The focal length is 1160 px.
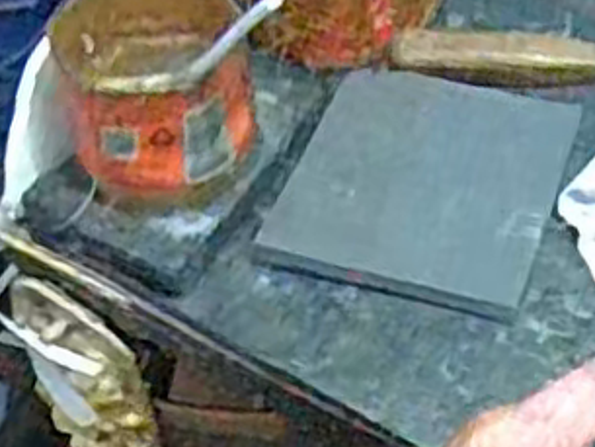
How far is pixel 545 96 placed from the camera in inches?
21.89

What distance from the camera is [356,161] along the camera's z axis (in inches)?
20.63

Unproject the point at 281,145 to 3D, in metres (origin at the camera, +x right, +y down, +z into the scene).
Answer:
(-0.007, -0.036, 0.541)

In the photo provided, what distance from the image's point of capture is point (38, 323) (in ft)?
1.862

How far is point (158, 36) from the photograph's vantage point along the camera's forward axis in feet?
1.771

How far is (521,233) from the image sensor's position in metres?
0.499

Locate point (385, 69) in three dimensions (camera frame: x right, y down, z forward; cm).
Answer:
(4.3, -7.6, 57.2)

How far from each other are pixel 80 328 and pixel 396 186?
6.69 inches

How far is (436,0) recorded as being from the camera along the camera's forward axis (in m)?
0.585

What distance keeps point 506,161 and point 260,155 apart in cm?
11.2

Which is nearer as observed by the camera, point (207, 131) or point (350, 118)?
point (207, 131)

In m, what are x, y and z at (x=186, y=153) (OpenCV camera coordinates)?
(-0.046, -0.029, 0.487)

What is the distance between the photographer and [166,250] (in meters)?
0.510

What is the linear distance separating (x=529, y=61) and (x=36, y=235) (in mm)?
247

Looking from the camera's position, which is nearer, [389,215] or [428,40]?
[389,215]

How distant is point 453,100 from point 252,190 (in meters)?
0.106

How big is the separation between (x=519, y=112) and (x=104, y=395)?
24.9 centimetres

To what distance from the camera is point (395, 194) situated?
51.4 cm

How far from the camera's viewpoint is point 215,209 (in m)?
0.519

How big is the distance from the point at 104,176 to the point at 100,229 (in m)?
0.027

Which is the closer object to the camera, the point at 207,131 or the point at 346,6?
the point at 207,131
